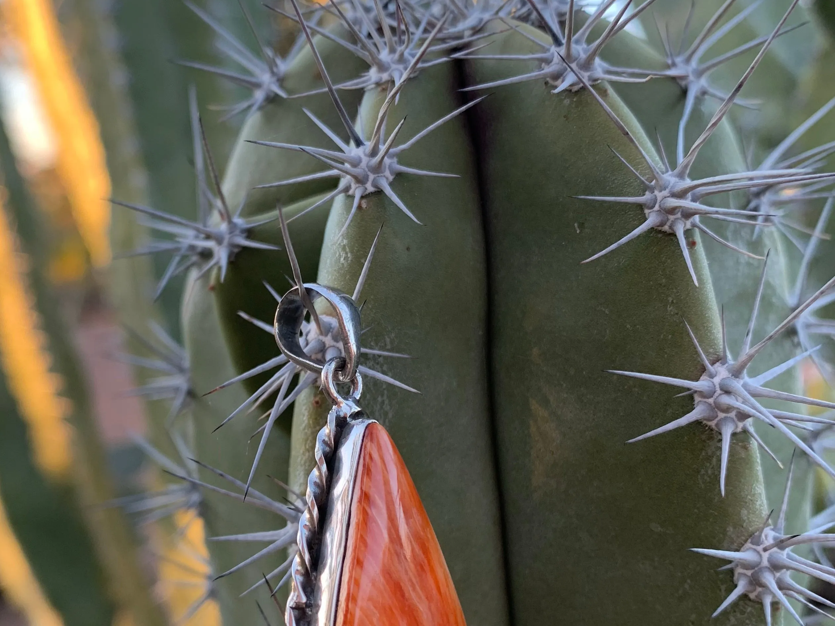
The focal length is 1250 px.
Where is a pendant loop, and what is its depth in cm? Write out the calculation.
Pixel: (347, 336)
Opposite edges: (292, 288), (357, 397)
Size in the image = √((357 - 292)² + (397 - 288)²) = 127 px
Actual size ≈ 1.2 cm
Depth = focal length × actual size / size in the image = 1250 × 1.2 / 127 = 11.8 cm
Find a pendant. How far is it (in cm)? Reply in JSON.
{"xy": [369, 619], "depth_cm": 11.3}
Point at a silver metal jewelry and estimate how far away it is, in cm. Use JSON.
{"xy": [321, 563], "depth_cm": 11.6}
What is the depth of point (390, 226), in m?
0.126
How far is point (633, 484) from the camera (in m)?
0.128
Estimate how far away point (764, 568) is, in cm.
12.2
